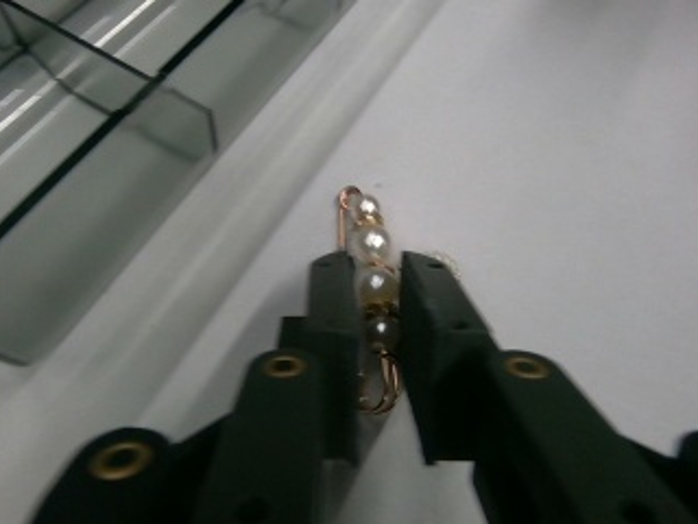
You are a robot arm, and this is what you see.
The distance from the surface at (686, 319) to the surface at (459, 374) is 0.093 m.
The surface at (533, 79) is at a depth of 0.154 m.
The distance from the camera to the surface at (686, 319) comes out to 0.127 m.
